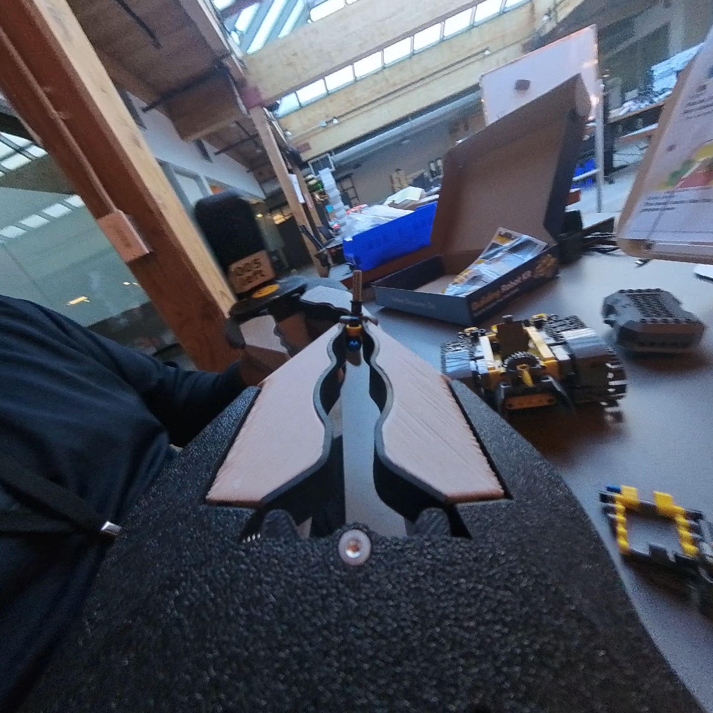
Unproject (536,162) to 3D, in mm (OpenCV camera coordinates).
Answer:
(346, -372, 574)

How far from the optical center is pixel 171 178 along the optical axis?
12.639 feet

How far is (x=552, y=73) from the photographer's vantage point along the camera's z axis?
2.36 m

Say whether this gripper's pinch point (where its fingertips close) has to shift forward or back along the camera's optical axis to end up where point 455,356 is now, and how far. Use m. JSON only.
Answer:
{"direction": "forward", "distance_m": 0.163}

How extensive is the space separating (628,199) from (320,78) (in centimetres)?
563.7

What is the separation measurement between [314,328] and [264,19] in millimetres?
6173

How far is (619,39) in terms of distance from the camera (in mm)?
4653

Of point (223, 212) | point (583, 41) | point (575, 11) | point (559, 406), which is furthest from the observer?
point (575, 11)

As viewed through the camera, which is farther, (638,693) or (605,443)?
(605,443)

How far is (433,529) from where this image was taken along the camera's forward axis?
5.7 centimetres

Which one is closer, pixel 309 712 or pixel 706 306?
pixel 309 712

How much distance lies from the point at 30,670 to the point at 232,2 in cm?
593.6

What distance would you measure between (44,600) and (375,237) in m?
0.84

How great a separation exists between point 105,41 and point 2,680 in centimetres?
509.6

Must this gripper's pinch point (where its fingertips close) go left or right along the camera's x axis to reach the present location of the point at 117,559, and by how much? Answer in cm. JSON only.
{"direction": "left", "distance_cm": 4.2}

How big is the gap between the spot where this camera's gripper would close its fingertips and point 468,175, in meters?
0.79

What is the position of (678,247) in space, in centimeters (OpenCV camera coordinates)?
(35.4, -12.0, 32.9)

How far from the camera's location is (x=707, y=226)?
0.32 m

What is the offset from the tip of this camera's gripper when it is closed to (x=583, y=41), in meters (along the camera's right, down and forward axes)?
(1.738, -2.396, 2.133)

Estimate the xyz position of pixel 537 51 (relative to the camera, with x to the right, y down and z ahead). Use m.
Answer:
(1.392, -2.343, 2.300)

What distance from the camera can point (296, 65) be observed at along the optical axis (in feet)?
14.09

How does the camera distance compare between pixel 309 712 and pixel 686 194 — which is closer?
pixel 309 712

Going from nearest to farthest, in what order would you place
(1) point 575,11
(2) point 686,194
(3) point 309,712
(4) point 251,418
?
1. (3) point 309,712
2. (4) point 251,418
3. (2) point 686,194
4. (1) point 575,11

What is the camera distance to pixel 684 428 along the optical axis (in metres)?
0.23

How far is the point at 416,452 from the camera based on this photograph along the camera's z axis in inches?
2.89

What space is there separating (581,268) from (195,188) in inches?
213.81

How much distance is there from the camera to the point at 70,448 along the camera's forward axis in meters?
0.25
